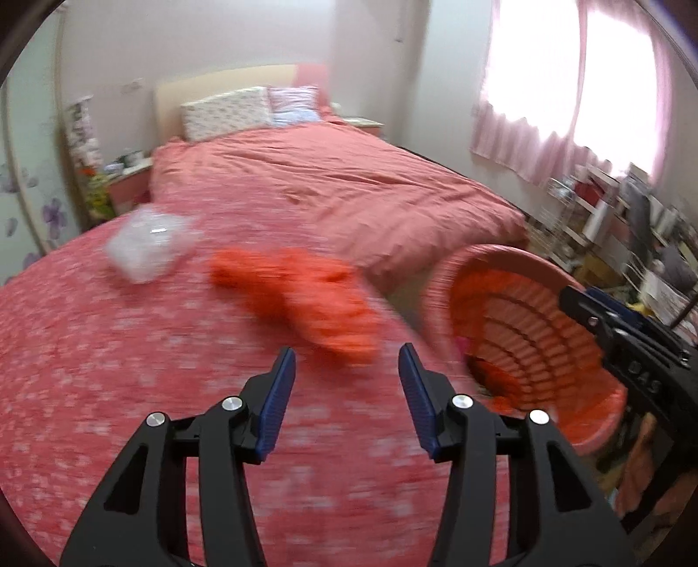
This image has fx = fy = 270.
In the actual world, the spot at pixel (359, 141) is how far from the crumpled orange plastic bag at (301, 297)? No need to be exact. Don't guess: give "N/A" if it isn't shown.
1.66 metres

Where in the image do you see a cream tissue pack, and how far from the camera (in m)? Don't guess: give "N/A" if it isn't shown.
N/A

